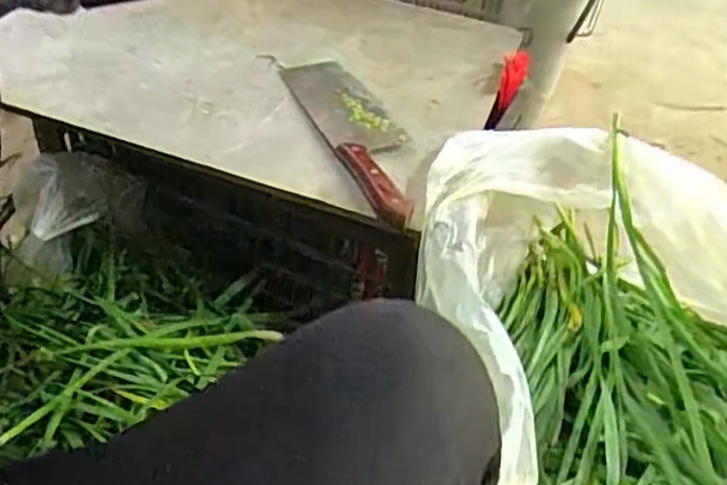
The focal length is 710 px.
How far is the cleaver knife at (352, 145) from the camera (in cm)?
69.9
